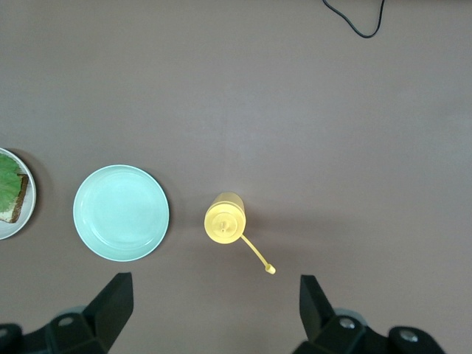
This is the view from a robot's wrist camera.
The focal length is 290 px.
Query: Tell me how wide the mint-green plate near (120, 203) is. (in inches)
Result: around 7.7 inches
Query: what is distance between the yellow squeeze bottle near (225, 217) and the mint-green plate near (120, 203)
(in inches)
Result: around 11.1 inches
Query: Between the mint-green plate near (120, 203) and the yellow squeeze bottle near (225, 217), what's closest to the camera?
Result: the yellow squeeze bottle
